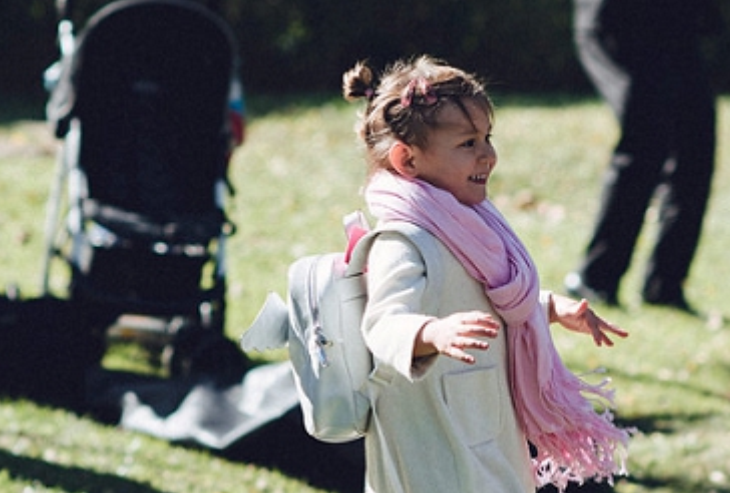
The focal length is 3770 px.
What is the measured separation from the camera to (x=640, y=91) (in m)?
17.2

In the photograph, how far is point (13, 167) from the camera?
23692mm

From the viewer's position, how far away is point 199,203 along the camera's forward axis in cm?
1607

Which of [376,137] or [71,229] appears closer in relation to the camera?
[376,137]

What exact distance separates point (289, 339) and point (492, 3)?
24019 mm

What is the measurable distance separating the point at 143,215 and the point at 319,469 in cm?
290

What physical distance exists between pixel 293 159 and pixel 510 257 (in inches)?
710

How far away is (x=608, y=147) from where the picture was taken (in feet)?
87.4

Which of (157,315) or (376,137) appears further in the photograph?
(157,315)

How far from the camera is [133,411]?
46.3 ft

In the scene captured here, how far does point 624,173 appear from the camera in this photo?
17.3 metres

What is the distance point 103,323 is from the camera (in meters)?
15.1

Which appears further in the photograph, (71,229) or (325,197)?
(325,197)

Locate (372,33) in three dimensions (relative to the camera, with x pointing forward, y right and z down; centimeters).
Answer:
(3123, 6, -177)

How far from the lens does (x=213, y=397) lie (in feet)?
46.0

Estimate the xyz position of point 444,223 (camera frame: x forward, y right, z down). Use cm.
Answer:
(740, 16, -5)

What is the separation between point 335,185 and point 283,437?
1099 centimetres

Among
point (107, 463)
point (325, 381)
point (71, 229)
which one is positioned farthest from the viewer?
point (71, 229)

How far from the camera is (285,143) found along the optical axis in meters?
26.5

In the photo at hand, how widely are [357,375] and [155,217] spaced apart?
827 cm

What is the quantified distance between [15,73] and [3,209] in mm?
9175

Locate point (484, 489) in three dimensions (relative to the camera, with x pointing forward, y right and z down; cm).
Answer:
(749, 24, 49)

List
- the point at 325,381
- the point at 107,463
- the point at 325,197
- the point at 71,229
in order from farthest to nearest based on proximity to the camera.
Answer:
the point at 325,197 → the point at 71,229 → the point at 107,463 → the point at 325,381
